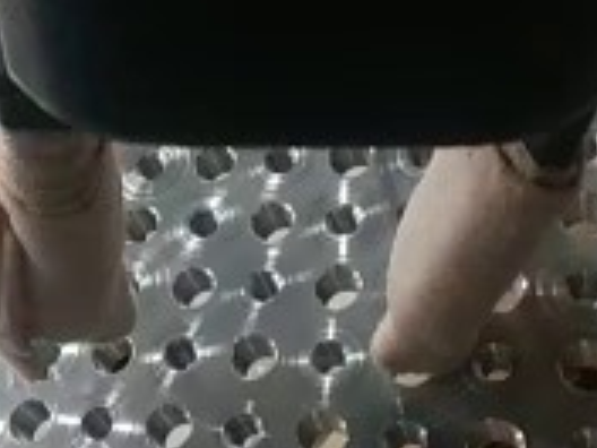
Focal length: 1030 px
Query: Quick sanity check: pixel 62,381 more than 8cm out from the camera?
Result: Yes.
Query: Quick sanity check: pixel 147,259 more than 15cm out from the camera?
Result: Yes.
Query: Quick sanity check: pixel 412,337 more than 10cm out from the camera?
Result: Yes.
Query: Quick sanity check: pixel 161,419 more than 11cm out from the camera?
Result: Yes.
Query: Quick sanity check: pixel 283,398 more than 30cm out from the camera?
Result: No.
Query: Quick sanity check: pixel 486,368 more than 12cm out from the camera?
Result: Yes.
